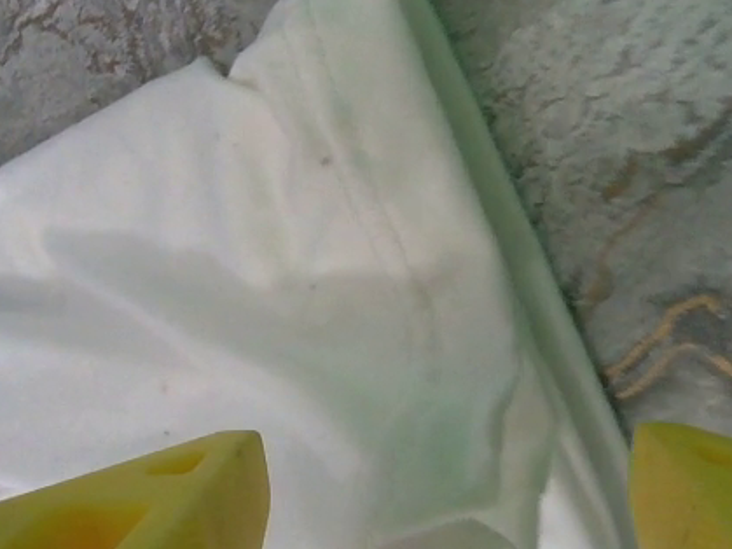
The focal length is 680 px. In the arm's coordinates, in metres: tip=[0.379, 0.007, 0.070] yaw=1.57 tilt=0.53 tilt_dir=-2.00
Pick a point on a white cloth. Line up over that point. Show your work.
White cloth: pixel (285, 247)
Where the gripper would land: (570, 319)
Error right in the picture ~ -0.063 m
Error up in the picture ~ 0.011 m
Picture right, in the arm's axes = (cos(yaw), sin(yaw)) = (cos(1.57), sin(1.57)) = (0.001, 1.000)
Picture up, in the arm's axes = (-sin(yaw), cos(yaw)) = (-1.000, 0.001)
Move = error right * picture right + error up * picture up = -0.063 * (0.001, 1.000) + 0.011 * (-1.000, 0.001) = (-0.011, -0.063) m
Target = tip + move = (0.379, 0.007) + (-0.011, -0.063) = (0.368, -0.056) m
Length of the move = sqrt((-0.011)**2 + (-0.063)**2) = 0.064 m
Lined up already (within 0.02 m)? 0.064 >= 0.02, so no
